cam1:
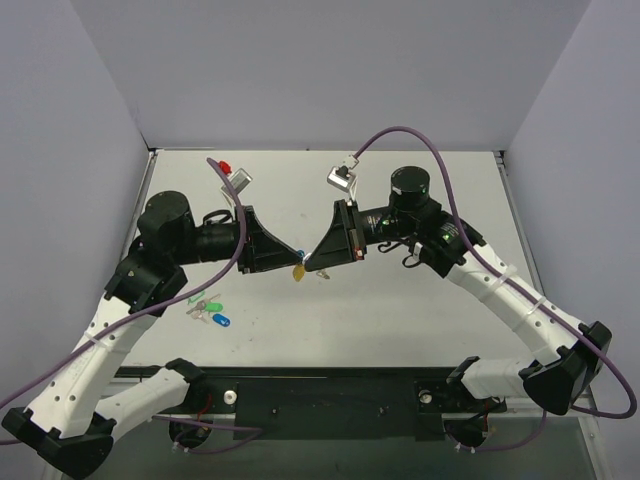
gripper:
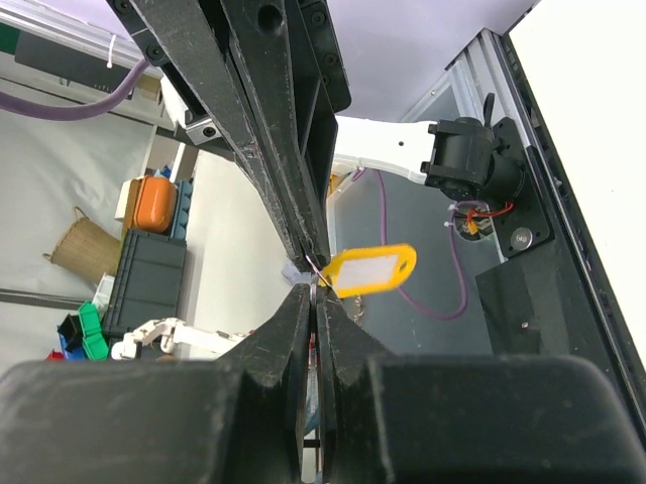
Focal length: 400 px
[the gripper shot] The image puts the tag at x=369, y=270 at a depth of 147 mm.
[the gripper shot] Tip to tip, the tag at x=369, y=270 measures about 36 mm.
